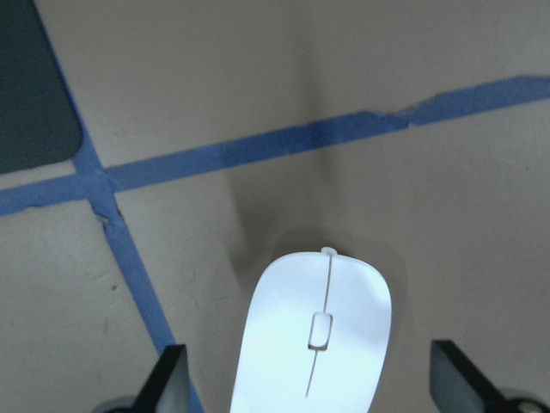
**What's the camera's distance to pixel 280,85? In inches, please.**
5.3 in

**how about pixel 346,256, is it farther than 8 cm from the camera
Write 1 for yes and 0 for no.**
1

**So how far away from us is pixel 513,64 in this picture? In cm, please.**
13.3 cm

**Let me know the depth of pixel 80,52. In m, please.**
0.130 m

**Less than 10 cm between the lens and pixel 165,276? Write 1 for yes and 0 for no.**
0

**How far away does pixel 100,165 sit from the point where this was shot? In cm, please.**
14.5 cm

